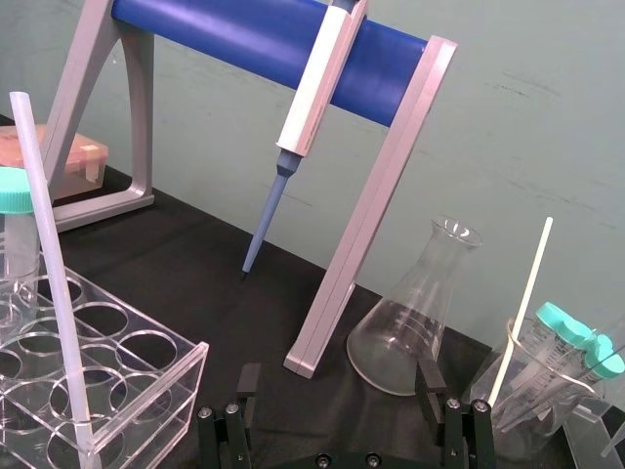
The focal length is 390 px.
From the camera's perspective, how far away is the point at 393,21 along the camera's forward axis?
605mm

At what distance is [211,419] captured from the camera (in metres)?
0.146

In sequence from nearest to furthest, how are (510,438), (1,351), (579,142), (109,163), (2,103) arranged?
(1,351) < (510,438) < (579,142) < (109,163) < (2,103)

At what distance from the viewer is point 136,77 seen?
39.1 cm

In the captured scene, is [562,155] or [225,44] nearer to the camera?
[225,44]

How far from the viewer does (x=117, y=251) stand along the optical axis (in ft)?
1.263

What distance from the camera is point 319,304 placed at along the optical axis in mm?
307

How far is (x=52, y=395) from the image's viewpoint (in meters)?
0.234

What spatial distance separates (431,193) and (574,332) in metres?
0.420

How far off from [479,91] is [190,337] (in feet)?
1.806

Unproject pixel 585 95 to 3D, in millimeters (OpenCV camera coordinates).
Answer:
(389, -211, 551)

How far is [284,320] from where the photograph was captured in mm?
375

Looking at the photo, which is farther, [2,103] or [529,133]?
[2,103]

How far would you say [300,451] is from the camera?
0.850ft

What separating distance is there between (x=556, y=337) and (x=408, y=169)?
42.6 cm

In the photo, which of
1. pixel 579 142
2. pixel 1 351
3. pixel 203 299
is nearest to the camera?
pixel 1 351

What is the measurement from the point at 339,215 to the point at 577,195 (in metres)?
0.392

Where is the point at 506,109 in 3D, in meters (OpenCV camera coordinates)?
(0.294, -0.202, 0.590)

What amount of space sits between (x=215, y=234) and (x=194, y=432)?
10.64 inches

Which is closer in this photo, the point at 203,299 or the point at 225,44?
the point at 225,44

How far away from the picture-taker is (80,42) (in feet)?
1.058

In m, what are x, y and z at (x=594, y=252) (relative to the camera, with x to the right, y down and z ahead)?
(0.444, 0.019, 0.609)

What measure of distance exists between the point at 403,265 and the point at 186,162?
50.4 centimetres
